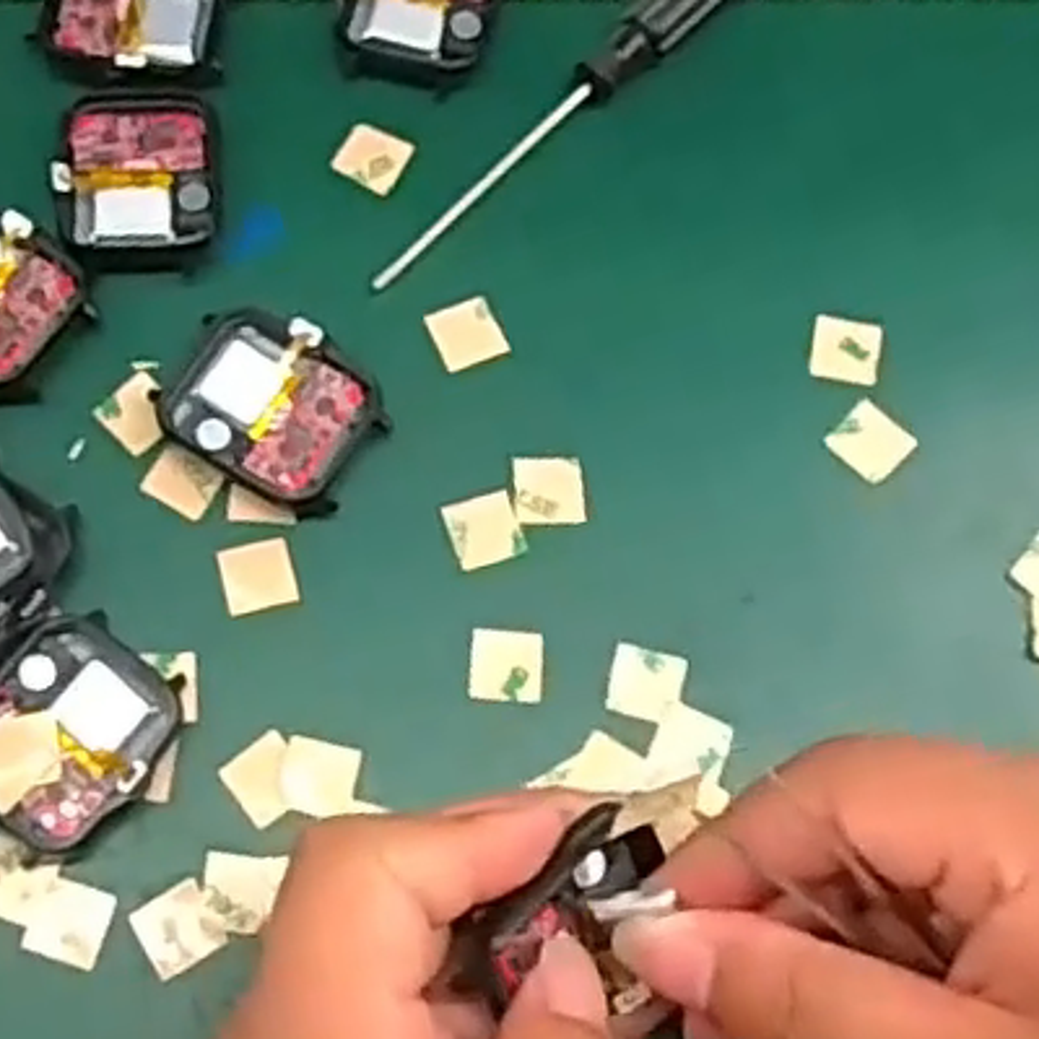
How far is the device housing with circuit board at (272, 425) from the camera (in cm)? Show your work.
Opposite edges: (212, 317), (383, 433)
Real size ≈ 4.6 cm
Apparent size = √((383 − 212)² + (433 − 317)²) = 207 px
Focal length ≈ 1480 px
Distance from the camera = focal length × real size ÷ apparent size = 1480 × 4.6 ÷ 207 = 32.9 cm
